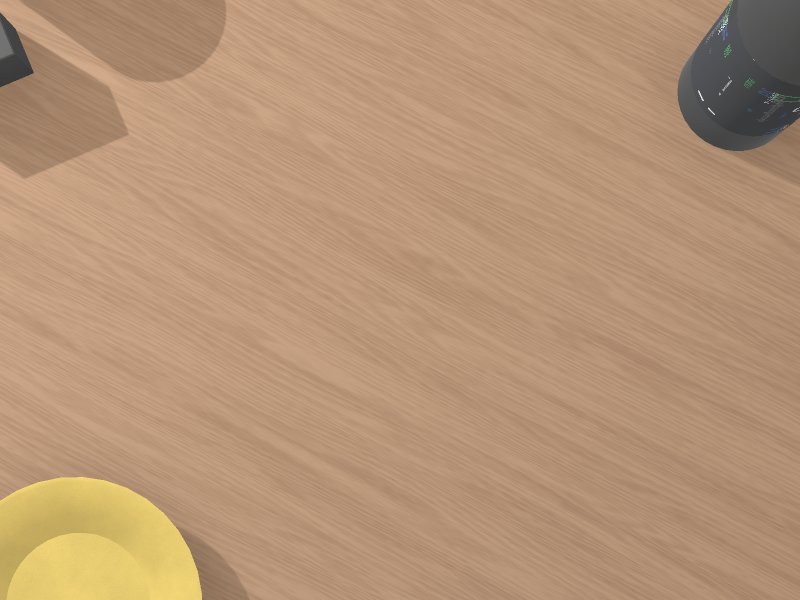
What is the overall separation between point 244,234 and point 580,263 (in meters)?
0.215

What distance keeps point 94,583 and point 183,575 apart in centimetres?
5.9

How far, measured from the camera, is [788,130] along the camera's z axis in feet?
2.728

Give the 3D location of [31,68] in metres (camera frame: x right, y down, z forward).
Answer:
(-0.238, -0.149, 0.834)

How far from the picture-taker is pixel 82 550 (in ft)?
2.621

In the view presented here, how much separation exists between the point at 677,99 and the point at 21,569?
0.509 metres

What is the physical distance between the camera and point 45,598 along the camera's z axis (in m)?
0.796

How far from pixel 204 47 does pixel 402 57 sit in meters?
0.129

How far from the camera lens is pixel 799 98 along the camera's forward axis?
705 mm

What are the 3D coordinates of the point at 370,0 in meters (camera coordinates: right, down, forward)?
(-0.019, -0.195, 0.842)

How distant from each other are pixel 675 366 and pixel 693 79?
17.8 cm

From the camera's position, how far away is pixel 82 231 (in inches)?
32.50

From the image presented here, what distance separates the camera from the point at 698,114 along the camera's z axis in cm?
80.4

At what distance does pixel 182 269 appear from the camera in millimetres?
822

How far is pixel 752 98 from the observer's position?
72.4 centimetres

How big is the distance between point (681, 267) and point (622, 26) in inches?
6.37

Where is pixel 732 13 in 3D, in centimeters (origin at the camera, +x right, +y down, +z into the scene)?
(17.9, -15.4, 69.6)

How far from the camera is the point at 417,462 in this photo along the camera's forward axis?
0.808 meters
